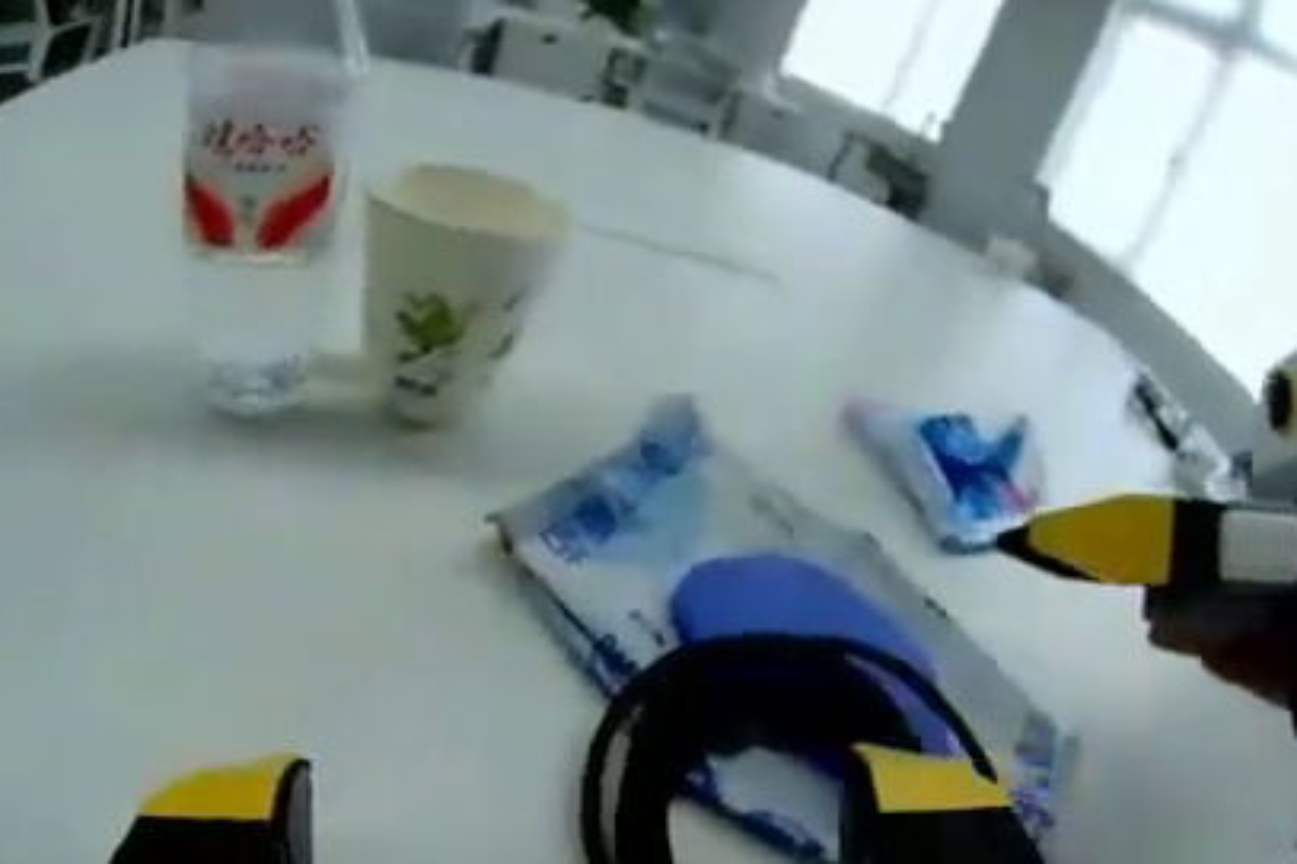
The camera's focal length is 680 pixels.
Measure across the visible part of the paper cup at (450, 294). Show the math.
Real size: about 5.5 cm
Edge pixels: (368, 292), (533, 298)
Size in the image = sqrt((533 - 368)^2 + (298 - 292)^2) = 165 px
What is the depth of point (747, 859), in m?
0.15
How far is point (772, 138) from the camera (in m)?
3.02
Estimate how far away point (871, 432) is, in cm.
34.1
